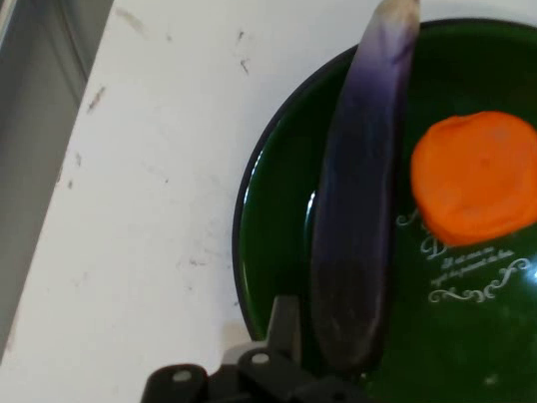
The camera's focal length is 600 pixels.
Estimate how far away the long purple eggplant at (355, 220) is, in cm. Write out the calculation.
Actual size ≈ 17.5 cm
Opposite edges: (338, 370), (380, 4)
Size in pixels = √((380 - 338)² + (370 - 4)²) = 368 px
Distance = focal length × actual size / size in pixels = 600 × 17.5 / 368 = 28.5 cm
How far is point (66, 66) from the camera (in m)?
0.523
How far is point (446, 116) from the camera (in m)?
0.325
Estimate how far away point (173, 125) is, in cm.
36.3
